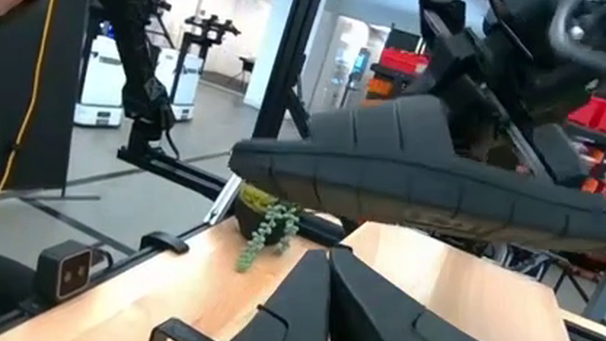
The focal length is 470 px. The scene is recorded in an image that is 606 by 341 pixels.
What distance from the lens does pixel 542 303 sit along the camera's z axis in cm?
43.4

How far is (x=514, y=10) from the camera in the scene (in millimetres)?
272

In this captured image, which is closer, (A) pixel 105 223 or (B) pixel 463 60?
(B) pixel 463 60

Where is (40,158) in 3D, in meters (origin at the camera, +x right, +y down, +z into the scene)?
(-1.325, -0.063, 2.297)

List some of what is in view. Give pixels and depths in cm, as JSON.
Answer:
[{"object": "sandal", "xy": [452, 193], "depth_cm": 19.5}]

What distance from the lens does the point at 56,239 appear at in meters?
2.02

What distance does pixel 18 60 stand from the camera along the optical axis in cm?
204.8

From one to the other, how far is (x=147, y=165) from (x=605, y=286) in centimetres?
233.2

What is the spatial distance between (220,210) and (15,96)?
1846mm

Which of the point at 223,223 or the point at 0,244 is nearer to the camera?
the point at 223,223

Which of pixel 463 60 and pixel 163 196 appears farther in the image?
pixel 163 196

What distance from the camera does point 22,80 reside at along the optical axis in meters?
2.09

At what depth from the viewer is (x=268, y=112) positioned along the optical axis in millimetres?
779

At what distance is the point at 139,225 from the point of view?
2428 millimetres

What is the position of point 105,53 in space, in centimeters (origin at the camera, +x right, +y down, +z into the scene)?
(-149.8, -88.7, 351.3)

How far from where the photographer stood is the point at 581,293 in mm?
3351

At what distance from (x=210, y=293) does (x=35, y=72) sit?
205.5cm
